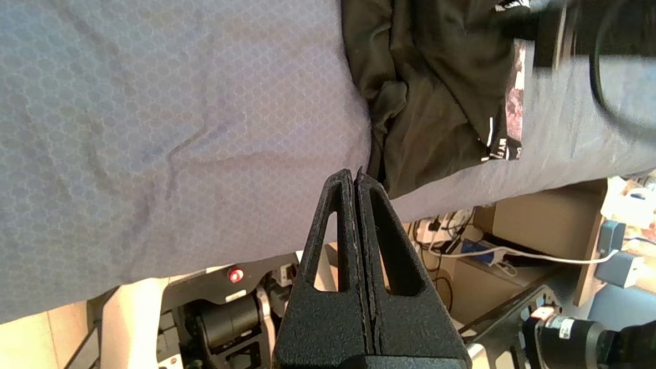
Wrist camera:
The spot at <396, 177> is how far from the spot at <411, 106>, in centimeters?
Close to 7.0 centimeters.
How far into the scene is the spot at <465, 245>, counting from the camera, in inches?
It's about 60.8 inches away.
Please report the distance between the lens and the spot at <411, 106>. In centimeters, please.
31.3 centimeters from the camera.
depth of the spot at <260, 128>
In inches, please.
About 10.3 inches.
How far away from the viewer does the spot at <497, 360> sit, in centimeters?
50.0 centimeters from the camera.
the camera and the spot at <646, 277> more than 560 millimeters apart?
yes
